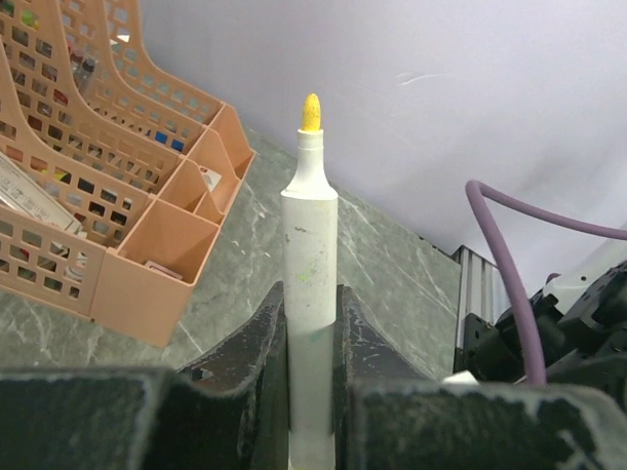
### What distance separates pixel (21, 324) from the camera (cm)? Round it.
36cm

### Which has the larger distance to the camera, pixel (163, 217) or pixel (508, 238)?
Pixel (508, 238)

### How far from pixel (96, 98) is pixel (282, 15) (cm)? Round it.
35cm

### Give me the range from the camera to pixel (96, 98). (Unit: cm) Round it.
52cm

### I'd like to know the distance between pixel (284, 155) and pixel (368, 29). (Unit: cm) Round it.
24cm

### Q: distance between pixel (163, 217) and pixel (508, 238) (cm)? Round it.
61cm

### From the camera, how far is pixel (284, 155) (cm)? Round it.
76cm

### Tell me how far into the scene pixel (368, 29) sits, measured from the camera. (Unit: cm) Round it.
70cm

